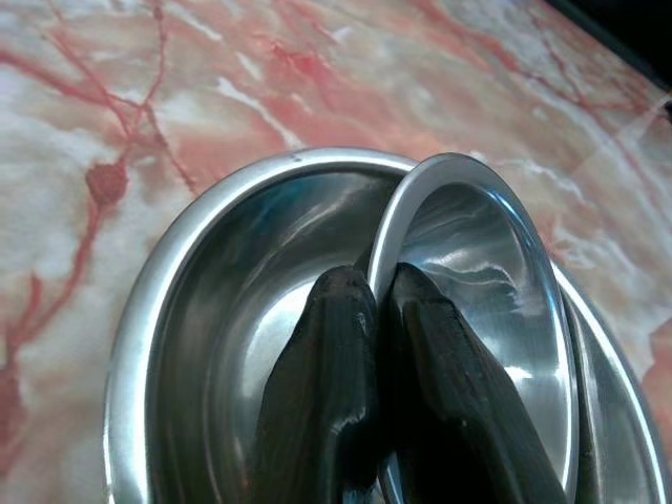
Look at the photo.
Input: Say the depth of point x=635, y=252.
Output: roughly 13 inches
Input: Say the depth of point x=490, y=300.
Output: roughly 6 inches
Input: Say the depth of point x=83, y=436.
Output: roughly 4 inches
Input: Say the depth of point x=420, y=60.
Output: roughly 14 inches
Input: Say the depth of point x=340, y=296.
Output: roughly 3 inches
